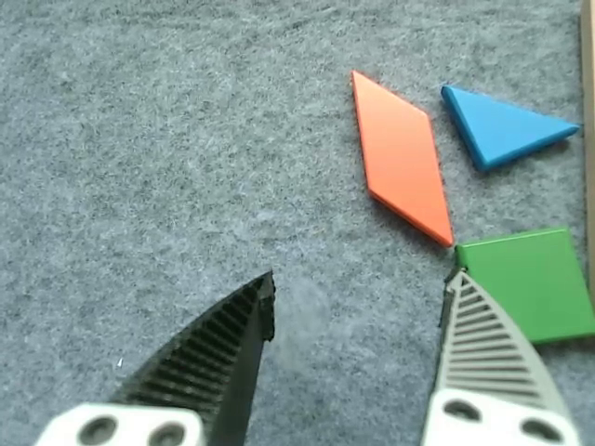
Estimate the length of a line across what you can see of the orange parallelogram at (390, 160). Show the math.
Actual size ≈ 2.5 cm
Edge pixels: (365, 166), (436, 151)
Size in pixels = sqrt((436 - 365)^2 + (166 - 151)^2) = 73 px
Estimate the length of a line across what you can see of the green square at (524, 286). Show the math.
Actual size ≈ 3.4 cm
Edge pixels: (515, 235), (535, 343)
Size in pixels = sqrt((535 - 515)^2 + (343 - 235)^2) = 110 px
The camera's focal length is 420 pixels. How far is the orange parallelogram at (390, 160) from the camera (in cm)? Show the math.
Depth = focal length * actual size / size in pixels = 420 * 2.5 / 73 = 14.4 cm
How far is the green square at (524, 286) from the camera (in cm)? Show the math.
Depth = focal length * actual size / size in pixels = 420 * 3.4 / 110 = 13.0 cm
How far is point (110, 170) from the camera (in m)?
0.181
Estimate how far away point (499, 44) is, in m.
0.160
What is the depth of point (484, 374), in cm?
8.2
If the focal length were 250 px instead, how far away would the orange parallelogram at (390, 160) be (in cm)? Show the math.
Depth = focal length * actual size / size in pixels = 250 * 2.5 / 73 = 8.6 cm
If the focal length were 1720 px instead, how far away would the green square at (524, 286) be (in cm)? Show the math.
Depth = focal length * actual size / size in pixels = 1720 * 3.4 / 110 = 53.2 cm
